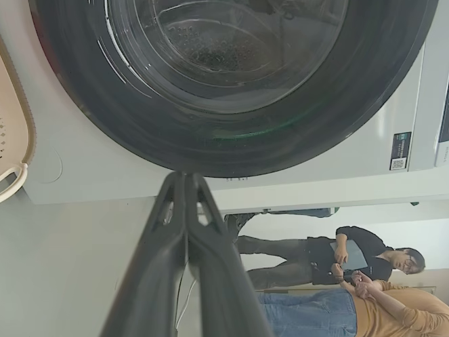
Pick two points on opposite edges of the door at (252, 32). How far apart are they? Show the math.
Actual size ≈ 44.5 cm
Opposite edges: (36, 32), (427, 32)
Apparent size = 427 - 36 = 391 px
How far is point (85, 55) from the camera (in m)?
0.42
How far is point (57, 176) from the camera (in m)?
0.58
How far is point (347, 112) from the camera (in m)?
0.42
